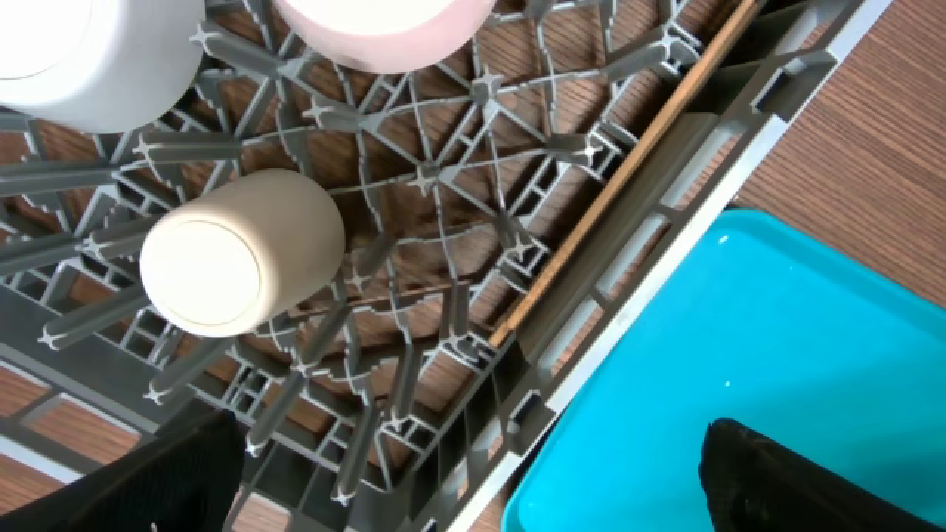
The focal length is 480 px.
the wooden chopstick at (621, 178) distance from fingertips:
215 millimetres
